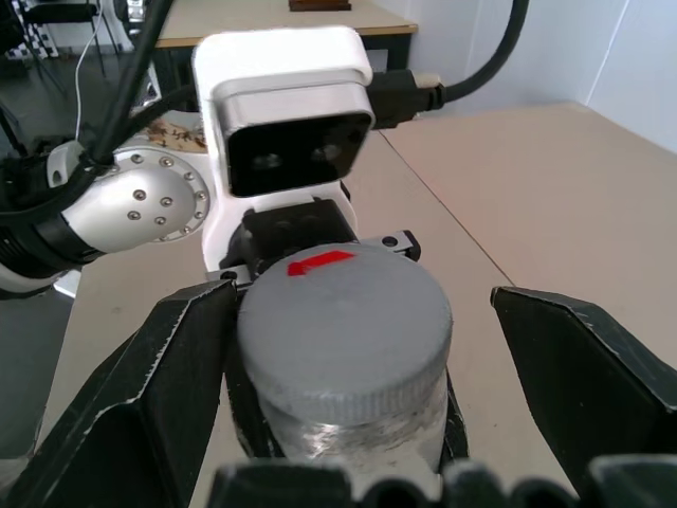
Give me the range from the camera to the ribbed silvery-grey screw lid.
Around 8.7 centimetres.
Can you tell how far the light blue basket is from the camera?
Not in view.
